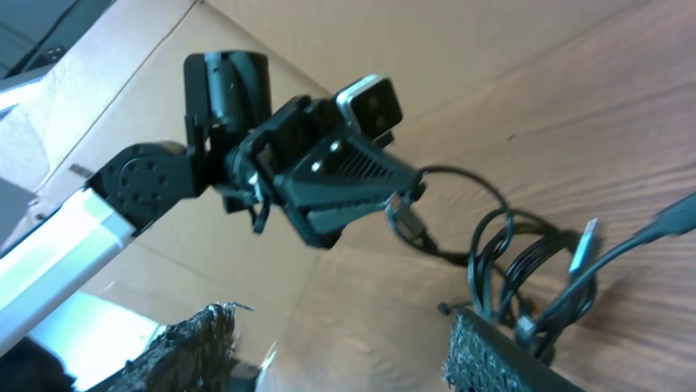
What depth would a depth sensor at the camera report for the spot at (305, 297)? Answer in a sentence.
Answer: The depth at the spot at (305, 297) is 98.3 centimetres.
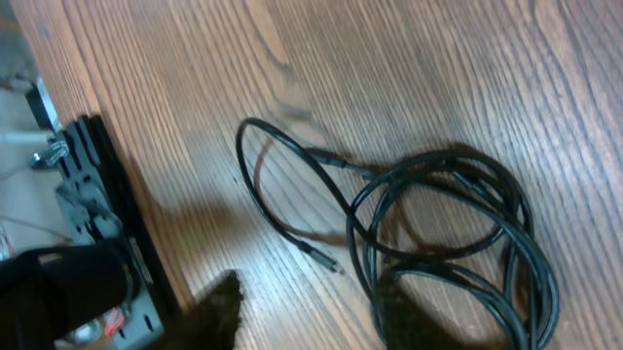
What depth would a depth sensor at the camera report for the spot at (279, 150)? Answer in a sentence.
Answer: The depth at the spot at (279, 150) is 25.5 centimetres.
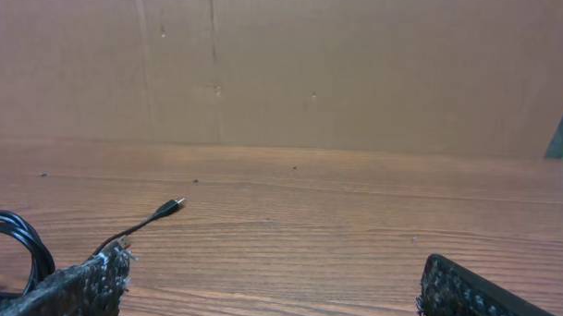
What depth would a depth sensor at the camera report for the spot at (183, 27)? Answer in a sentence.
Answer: The depth at the spot at (183, 27) is 55.9 centimetres.
